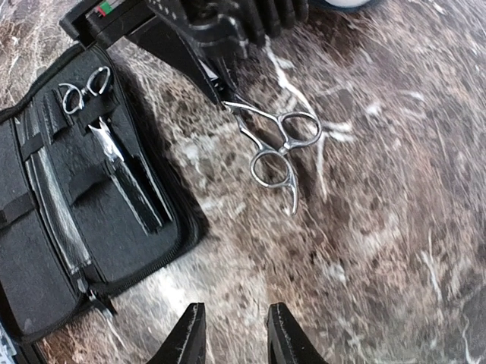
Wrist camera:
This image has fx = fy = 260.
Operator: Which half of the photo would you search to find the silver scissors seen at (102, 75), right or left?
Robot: Left.
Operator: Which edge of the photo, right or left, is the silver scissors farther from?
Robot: Right.
